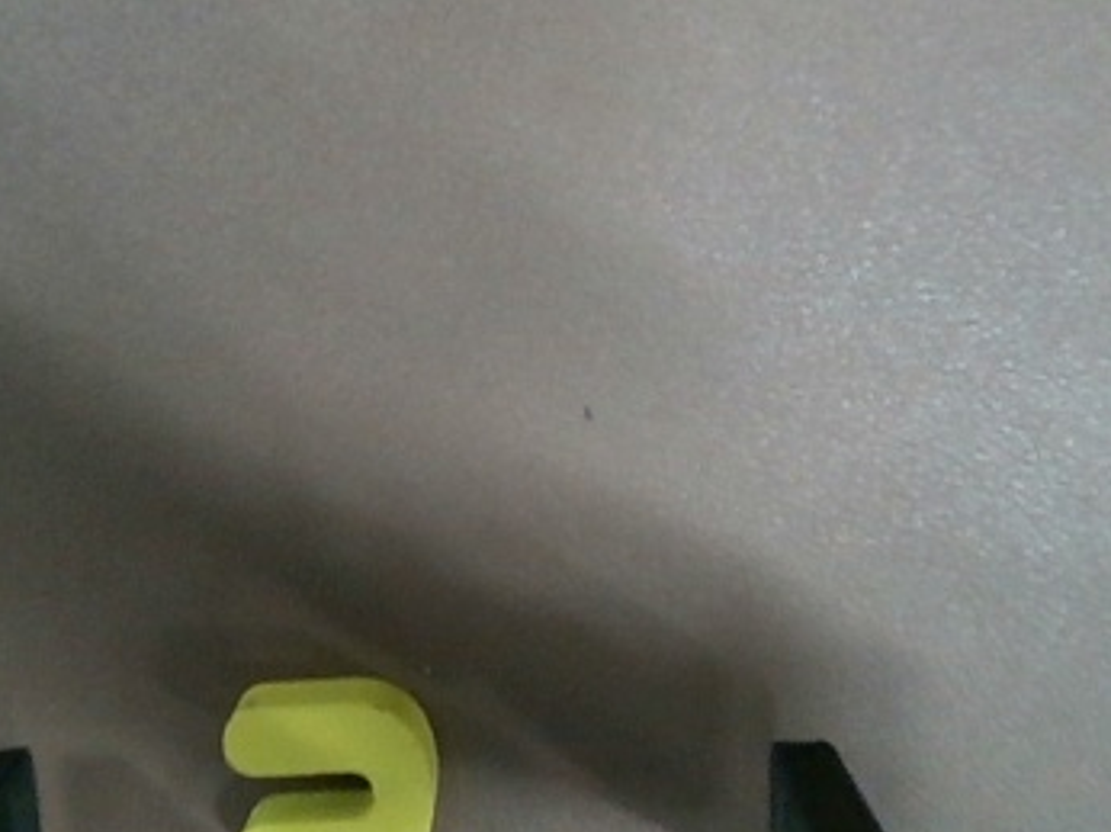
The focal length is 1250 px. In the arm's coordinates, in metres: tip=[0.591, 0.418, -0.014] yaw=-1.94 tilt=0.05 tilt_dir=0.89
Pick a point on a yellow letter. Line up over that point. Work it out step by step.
Yellow letter: at (396, 775)
Spot straight below the gripper: (406, 762)
Gap right in the image ≈ 0.001 m
Gap up in the image ≈ 0.007 m
Image right, in the arm's axes = (cos(yaw), sin(yaw)) = (cos(-1.94), sin(-1.94)) = (-0.361, -0.933)
Image up, in the arm's axes = (-sin(yaw), cos(yaw)) = (0.933, -0.361)
Move = gap right × image right + gap up × image up = 0.001 × (-0.361, -0.933) + 0.007 × (0.933, -0.361) = (0.006, -0.003) m
Goal = tip + move = (0.591, 0.418) + (0.006, -0.003) = (0.597, 0.415) m
Length of the move = √(0.006² + (-0.003)²) = 0.007 m
Already lined up (within 0.02 m)? 0.007 < 0.02, so yes
